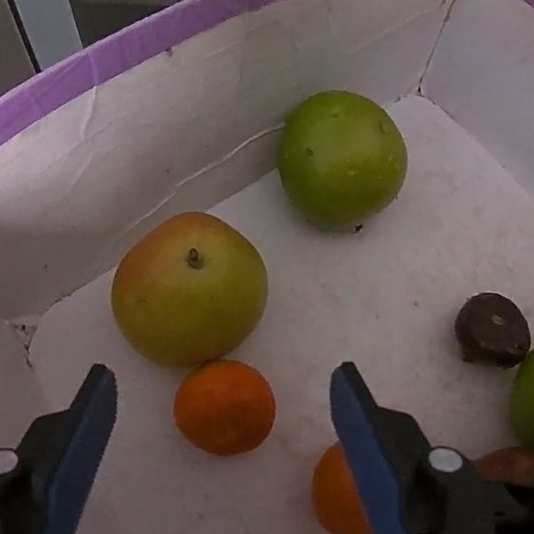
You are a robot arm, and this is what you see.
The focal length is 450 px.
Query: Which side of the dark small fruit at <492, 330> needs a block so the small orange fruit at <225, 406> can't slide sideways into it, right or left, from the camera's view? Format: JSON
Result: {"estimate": "left"}
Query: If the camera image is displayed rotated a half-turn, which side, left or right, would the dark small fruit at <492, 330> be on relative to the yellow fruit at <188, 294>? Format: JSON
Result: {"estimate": "left"}
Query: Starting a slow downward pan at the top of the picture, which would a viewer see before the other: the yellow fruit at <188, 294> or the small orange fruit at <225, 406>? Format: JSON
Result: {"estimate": "the yellow fruit"}
